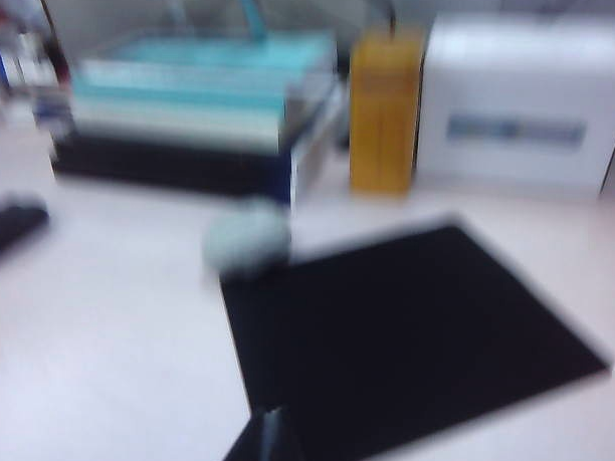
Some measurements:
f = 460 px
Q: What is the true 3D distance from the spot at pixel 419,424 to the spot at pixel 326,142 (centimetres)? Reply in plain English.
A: Around 33.5 centimetres, point to point.
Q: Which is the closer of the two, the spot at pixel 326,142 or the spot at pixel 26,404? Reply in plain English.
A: That's the spot at pixel 26,404.
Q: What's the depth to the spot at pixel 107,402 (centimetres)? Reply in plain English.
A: 28.6 centimetres, roughly.
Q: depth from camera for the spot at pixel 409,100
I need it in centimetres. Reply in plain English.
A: Its depth is about 40.1 centimetres.
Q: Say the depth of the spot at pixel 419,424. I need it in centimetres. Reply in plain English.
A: 25.9 centimetres from the camera.
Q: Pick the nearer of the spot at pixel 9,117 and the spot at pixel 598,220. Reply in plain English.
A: The closer one is the spot at pixel 598,220.
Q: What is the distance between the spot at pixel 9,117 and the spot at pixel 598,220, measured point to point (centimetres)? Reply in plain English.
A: Roughly 76.3 centimetres.
